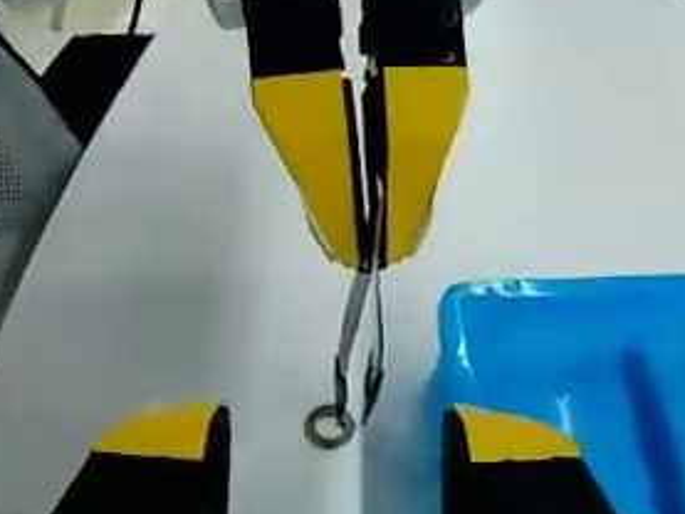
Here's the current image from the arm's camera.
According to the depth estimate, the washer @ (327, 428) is 8 inches from the camera.
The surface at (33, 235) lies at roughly 11 inches from the camera.
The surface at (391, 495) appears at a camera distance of 7 inches.
